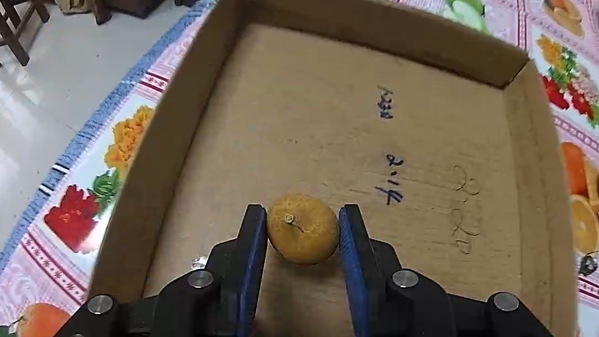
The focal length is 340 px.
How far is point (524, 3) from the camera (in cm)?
28.1
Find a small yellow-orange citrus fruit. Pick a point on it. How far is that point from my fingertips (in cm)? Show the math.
Where the fingertips would meet: pixel (301, 216), depth: about 13.1 cm
Small yellow-orange citrus fruit: pixel (303, 229), depth: about 11.2 cm
Forward = object depth - fingertip depth = 11.2 - 13.1 = -1.9 cm
Right of the fingertips: about 0.1 cm
Down from the fingertips: about 0.0 cm
Total distance = sqrt(forward^2 + right^2 + down^2) = sqrt((-1.9)^2 + 0.1^2 + 0.0^2) = 1.9 cm
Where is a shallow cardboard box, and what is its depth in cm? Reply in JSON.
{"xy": [374, 125], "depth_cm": 18.4}
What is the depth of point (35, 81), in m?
1.115
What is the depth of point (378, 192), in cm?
16.3
